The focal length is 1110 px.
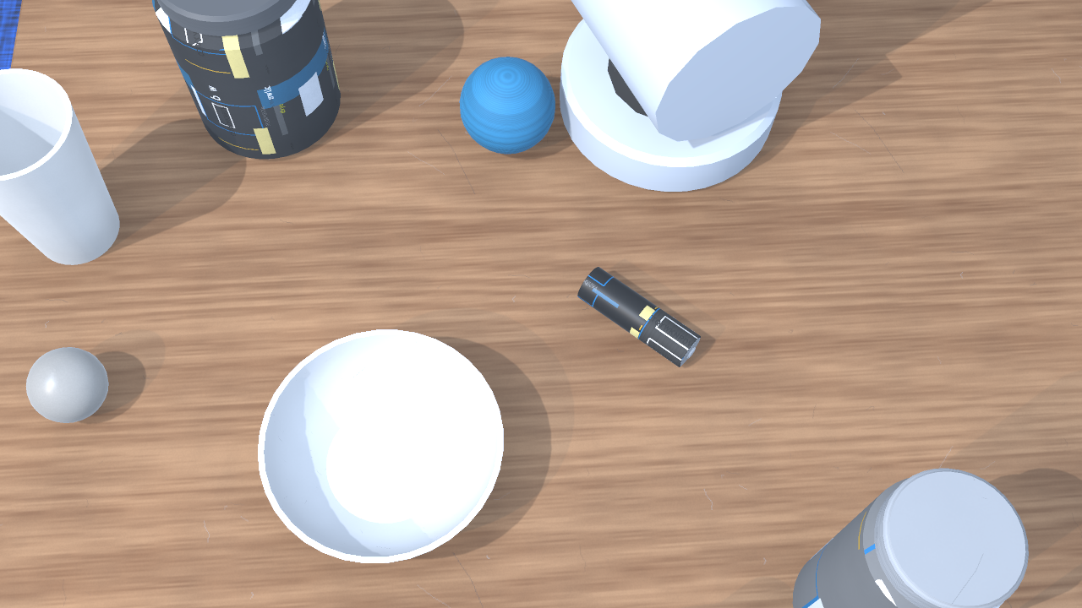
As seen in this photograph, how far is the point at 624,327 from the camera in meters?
0.615

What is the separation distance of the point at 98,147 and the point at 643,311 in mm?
345

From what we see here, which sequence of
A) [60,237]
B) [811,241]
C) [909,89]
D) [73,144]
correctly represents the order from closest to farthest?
1. [73,144]
2. [60,237]
3. [811,241]
4. [909,89]

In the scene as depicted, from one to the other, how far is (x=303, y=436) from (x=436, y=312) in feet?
0.340

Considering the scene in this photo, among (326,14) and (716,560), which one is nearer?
(716,560)

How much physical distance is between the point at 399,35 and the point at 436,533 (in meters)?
0.330

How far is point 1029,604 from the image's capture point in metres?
0.565

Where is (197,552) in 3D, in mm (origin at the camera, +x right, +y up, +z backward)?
(-176, -127, -566)

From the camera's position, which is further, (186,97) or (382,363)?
(186,97)

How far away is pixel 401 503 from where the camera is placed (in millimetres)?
576

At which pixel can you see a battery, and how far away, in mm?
(638, 317), 608 mm

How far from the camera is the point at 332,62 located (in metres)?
0.653

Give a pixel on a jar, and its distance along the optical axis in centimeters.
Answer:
(921,549), 42.4 centimeters

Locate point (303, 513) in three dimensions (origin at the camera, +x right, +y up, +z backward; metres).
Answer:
(-0.119, -0.105, -0.555)

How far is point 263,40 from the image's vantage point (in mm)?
573

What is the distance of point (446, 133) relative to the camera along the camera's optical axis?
2.233ft

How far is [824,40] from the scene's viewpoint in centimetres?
71.9

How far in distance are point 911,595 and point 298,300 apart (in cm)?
36.5

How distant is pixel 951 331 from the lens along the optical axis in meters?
0.630
